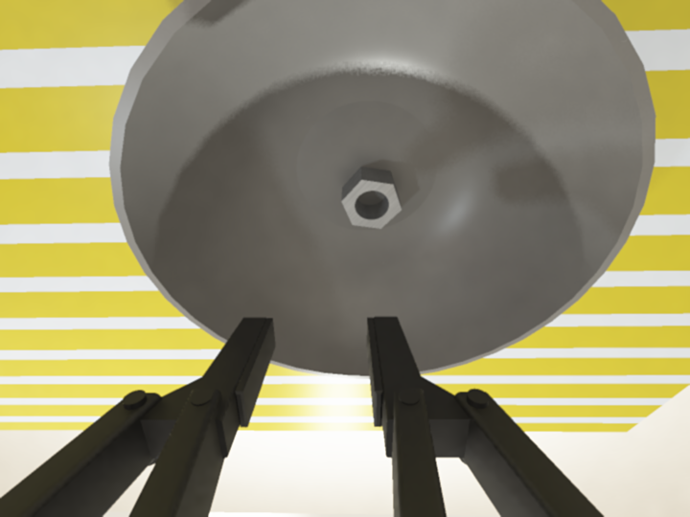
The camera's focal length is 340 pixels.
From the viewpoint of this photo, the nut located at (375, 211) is 6.8 in away.
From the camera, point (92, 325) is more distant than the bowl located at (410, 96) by 4.7 in.
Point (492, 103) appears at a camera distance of 5.1 in.
